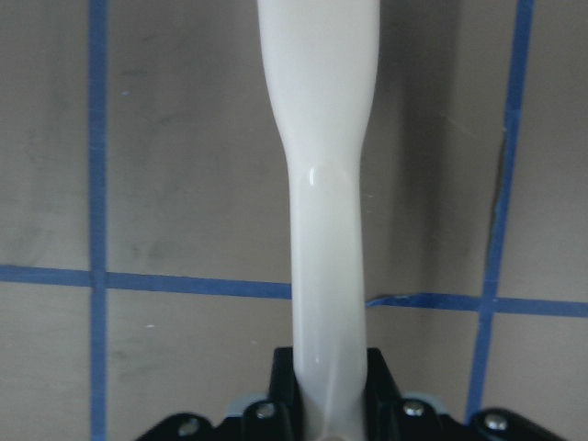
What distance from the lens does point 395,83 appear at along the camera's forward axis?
24.3 centimetres

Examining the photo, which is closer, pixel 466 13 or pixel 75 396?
pixel 466 13

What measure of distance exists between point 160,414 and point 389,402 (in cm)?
20.1

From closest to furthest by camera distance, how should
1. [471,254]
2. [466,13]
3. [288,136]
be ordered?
[288,136] → [466,13] → [471,254]

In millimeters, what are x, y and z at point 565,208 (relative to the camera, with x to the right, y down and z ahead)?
(162, -6, 258)

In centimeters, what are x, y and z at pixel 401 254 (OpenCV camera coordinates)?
(6.2, 2.2, 25.8)

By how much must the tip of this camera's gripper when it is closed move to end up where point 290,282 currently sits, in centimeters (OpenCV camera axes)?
(-1.6, -2.0, 9.9)

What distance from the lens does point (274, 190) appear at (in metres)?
0.250

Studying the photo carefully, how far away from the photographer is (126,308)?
25.7 centimetres

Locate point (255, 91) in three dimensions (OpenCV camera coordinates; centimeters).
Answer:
(-2.5, -7.2, 24.2)

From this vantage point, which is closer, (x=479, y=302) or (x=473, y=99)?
(x=473, y=99)

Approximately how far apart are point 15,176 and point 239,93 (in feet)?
0.452

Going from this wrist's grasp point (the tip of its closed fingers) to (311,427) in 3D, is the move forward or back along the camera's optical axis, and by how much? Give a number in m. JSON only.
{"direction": "back", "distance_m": 0.030}

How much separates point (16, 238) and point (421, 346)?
0.254 metres

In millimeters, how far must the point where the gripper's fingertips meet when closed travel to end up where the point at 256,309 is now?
108

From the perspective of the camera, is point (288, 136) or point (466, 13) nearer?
point (288, 136)

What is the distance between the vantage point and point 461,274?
262 millimetres

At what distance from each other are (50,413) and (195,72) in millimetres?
229

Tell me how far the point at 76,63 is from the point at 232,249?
0.445ft

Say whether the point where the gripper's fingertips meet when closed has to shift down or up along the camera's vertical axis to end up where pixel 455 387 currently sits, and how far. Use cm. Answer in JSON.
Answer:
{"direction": "down", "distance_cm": 4.9}

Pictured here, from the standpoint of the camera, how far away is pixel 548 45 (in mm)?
242

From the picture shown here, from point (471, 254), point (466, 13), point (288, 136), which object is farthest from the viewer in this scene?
point (471, 254)

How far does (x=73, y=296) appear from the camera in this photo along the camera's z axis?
0.836ft

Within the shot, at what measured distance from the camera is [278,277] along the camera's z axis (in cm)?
25.8

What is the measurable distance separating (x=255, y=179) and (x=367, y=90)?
0.122 m

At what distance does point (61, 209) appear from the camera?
247 mm

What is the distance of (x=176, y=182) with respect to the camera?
247 millimetres
